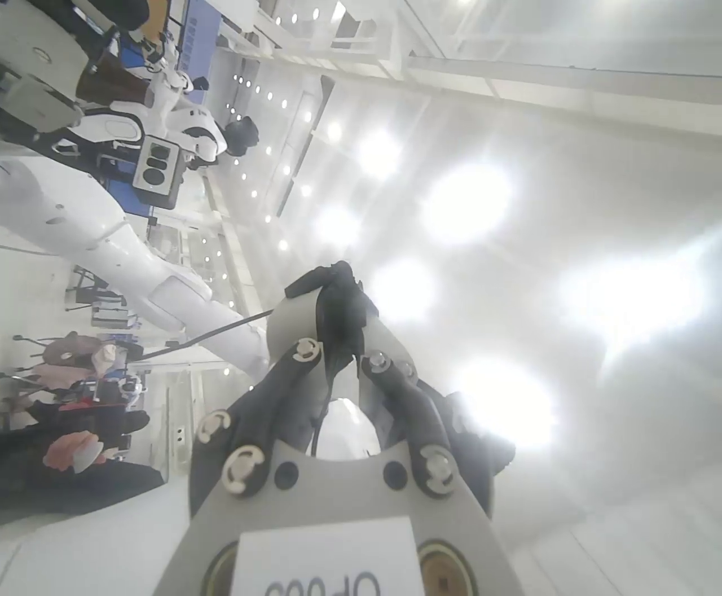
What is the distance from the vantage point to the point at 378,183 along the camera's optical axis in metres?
4.667

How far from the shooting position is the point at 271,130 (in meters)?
6.670

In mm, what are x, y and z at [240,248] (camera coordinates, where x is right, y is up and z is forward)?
(-3087, 1389, 7264)

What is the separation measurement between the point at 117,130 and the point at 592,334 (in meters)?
4.600

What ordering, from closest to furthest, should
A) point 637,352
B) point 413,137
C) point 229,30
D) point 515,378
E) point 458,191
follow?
point 637,352 < point 515,378 < point 458,191 < point 413,137 < point 229,30

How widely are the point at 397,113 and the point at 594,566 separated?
22.304 ft

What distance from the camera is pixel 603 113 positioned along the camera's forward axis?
113.22 inches

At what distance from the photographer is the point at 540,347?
305.9 centimetres

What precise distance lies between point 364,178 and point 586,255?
3.617m

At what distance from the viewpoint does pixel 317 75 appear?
18.891 ft

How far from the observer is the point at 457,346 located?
3593mm

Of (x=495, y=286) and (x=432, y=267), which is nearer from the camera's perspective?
(x=495, y=286)

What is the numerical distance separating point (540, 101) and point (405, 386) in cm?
478.4

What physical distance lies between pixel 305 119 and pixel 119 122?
537.0 cm

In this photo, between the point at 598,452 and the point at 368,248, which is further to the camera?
the point at 368,248

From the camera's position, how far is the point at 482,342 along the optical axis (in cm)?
341.1

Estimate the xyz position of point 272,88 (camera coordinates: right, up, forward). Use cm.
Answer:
(-198.3, 548.3, 664.4)

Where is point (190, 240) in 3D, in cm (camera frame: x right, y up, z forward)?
(-430.2, 151.7, 689.4)

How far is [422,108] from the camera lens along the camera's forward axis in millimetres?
4288

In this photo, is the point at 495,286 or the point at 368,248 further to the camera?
the point at 368,248

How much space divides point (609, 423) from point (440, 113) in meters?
4.742

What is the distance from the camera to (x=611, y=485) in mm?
2694

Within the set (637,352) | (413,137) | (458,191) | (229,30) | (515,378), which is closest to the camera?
(637,352)
